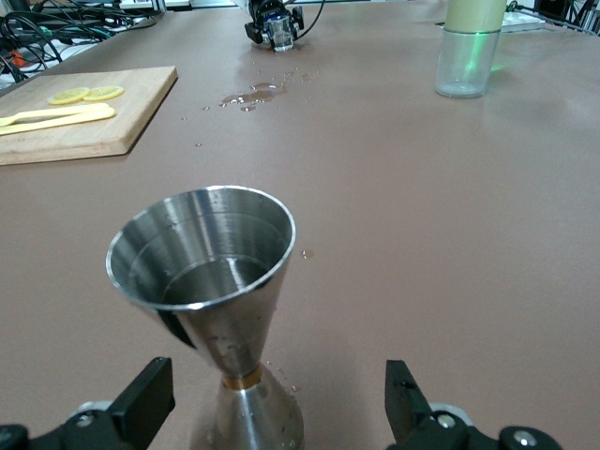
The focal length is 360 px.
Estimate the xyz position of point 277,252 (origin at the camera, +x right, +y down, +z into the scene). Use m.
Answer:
(-0.009, 0.008, 0.125)

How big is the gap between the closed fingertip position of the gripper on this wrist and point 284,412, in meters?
0.019

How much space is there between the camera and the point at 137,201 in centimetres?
32.9

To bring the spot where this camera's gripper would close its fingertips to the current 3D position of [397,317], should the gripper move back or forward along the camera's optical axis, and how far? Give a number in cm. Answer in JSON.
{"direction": "forward", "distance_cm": 5.1}

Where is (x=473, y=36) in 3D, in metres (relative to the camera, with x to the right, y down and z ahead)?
(0.227, -0.256, 0.478)

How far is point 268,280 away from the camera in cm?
10.4

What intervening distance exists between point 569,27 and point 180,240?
1.158 m

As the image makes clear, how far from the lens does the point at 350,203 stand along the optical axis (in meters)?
0.313

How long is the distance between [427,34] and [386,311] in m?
0.926

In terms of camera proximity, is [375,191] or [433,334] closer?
[433,334]

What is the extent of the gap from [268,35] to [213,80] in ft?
0.795

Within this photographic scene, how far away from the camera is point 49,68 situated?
76.4cm

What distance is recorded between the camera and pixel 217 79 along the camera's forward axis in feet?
2.129

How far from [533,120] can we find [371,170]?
0.816ft

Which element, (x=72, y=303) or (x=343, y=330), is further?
(x=72, y=303)

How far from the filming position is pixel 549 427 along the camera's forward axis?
16.3 cm

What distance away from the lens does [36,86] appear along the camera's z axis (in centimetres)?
58.9

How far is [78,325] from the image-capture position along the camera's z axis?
21.9 cm

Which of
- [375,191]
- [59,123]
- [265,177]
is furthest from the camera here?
[59,123]

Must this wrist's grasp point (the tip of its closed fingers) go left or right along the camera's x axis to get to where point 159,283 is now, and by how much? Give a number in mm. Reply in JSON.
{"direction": "left", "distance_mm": 39}

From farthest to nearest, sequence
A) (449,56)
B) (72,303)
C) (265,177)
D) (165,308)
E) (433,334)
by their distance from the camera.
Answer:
(449,56)
(265,177)
(72,303)
(433,334)
(165,308)

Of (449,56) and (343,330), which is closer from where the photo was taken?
(343,330)

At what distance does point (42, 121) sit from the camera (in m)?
0.448

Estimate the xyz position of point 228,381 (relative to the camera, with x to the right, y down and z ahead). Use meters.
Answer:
(-0.029, 0.058, 0.139)

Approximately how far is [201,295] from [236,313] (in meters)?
0.036

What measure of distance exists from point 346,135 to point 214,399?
1.085ft

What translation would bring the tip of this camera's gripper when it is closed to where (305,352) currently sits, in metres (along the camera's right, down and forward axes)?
(0.011, 0.005, 0.035)
